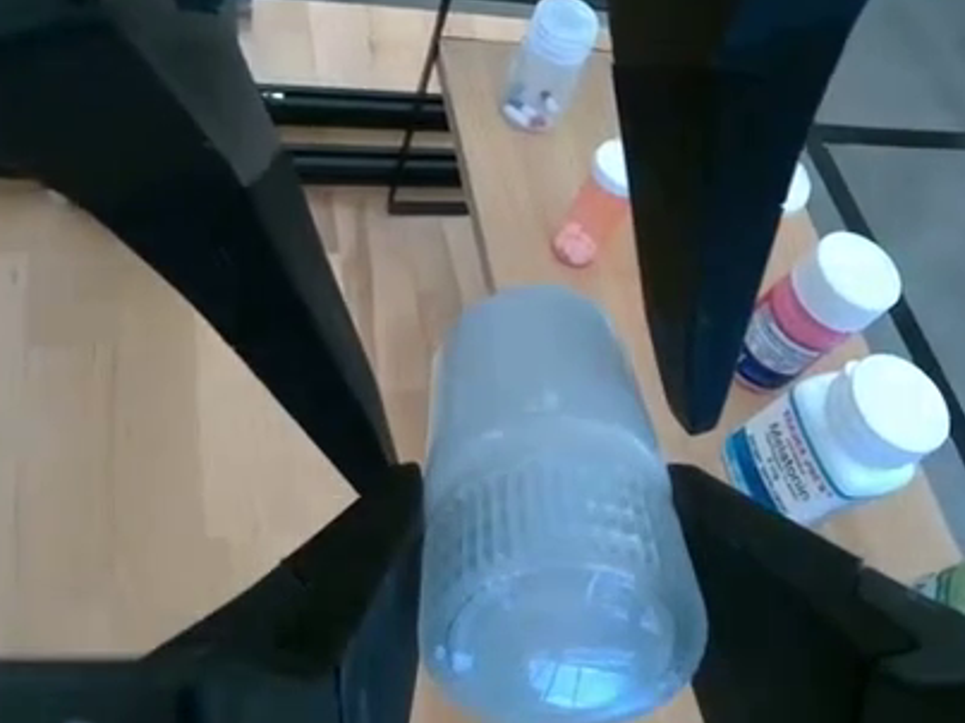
Working right-to-left across the frame, which of the white cap near (848, 283) and the small white bottle near (566, 22) gets handled last, the small white bottle near (566, 22) or the white cap near (848, 283)?

the small white bottle

A curtain drawn sideways across the camera's view hides the white cap near (848, 283) sooner than the small white bottle near (566, 22). Was it drawn from the left or right?

right

